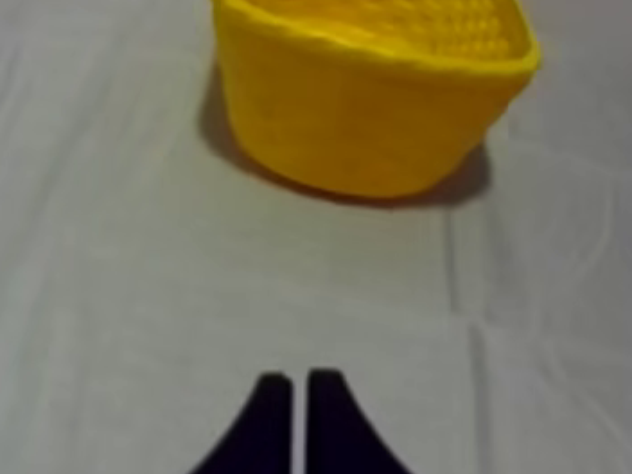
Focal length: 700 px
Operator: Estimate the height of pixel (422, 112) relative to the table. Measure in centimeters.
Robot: 7.6 centimeters.
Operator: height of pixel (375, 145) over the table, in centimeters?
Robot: 4.7 centimeters.
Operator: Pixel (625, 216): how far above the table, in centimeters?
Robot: 0.0 centimeters.
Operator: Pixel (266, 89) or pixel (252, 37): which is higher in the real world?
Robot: Pixel (252, 37).
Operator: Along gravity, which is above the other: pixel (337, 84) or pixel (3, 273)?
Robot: Pixel (337, 84).
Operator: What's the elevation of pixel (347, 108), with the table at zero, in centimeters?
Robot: 7.1 centimeters.
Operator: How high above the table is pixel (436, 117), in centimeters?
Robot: 7.4 centimeters.
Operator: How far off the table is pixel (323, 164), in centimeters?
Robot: 2.5 centimeters.
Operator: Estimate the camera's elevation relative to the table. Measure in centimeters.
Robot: 26.2 centimeters.
